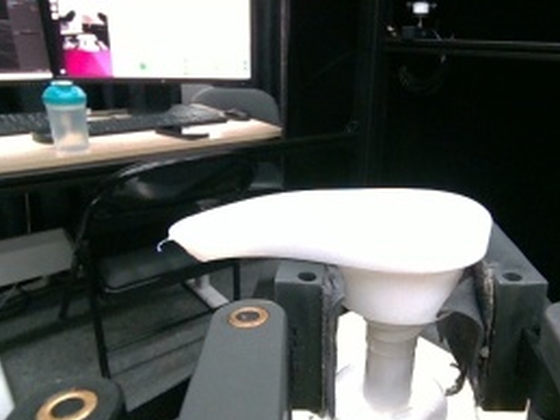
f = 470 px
<question>depth check: pixel (500, 128) beyond pixel (223, 55)? True or false?</question>
<answer>False</answer>
<question>Tell me the distance from the viewpoint to pixel (305, 399). Give it in cm. No need to be exact.</question>
<answer>9</answer>
<question>Report the depth value at pixel (398, 96). Give it in cm. No need to be exact.</question>
<answer>146</answer>
<question>What's the distance to pixel (470, 315) from the camera position (cm)? No need to be exact.</question>
<answer>8</answer>
<question>Determine whether pixel (327, 74) is positioned at a distance of less than 100cm from the camera. True or false?</question>
<answer>False</answer>
<question>Estimate the distance between the camera and pixel (504, 379). Give it in cm. No need to be exact.</question>
<answer>8</answer>
